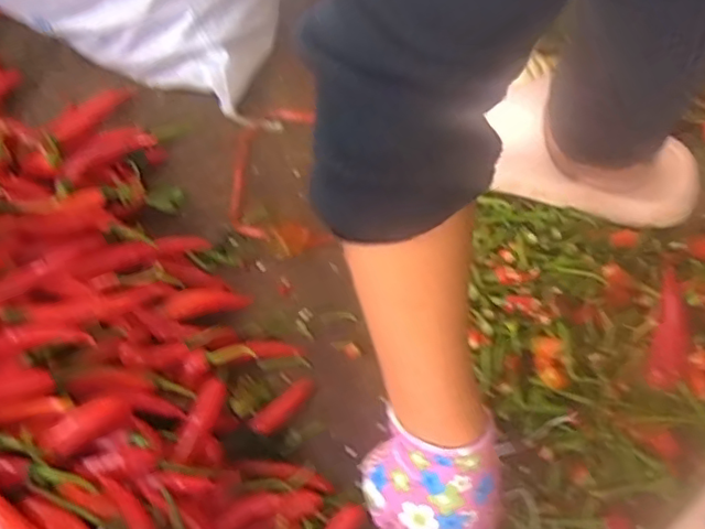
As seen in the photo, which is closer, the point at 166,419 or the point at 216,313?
the point at 166,419

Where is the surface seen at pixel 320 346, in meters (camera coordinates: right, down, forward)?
(-0.026, 0.066, 0.523)

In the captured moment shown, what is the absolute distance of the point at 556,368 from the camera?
0.495 metres

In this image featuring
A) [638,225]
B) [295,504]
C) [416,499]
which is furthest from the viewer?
[638,225]

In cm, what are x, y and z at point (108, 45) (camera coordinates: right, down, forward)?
(-23.3, -20.8, 62.6)

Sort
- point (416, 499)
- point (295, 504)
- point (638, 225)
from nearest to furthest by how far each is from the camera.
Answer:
point (416, 499)
point (295, 504)
point (638, 225)

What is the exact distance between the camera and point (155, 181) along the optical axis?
59.3 centimetres

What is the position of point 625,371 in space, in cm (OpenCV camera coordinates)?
(21.0, 8.3, 49.7)

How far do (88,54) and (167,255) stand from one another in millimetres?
251

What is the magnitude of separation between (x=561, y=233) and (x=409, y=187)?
12.84 inches

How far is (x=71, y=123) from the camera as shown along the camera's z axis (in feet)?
2.020

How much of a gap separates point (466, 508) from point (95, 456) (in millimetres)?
233

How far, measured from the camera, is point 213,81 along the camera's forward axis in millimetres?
621

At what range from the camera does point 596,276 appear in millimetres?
524

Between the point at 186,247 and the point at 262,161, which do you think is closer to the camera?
the point at 186,247

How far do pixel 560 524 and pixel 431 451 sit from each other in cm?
17.5

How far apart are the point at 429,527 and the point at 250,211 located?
1.041ft

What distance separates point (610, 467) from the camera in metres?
0.468

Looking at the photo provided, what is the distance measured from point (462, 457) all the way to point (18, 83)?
1.828 feet

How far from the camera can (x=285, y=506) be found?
0.449 metres

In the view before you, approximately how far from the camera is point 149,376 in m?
0.479

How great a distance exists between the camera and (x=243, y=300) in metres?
0.538

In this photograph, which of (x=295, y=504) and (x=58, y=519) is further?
(x=295, y=504)
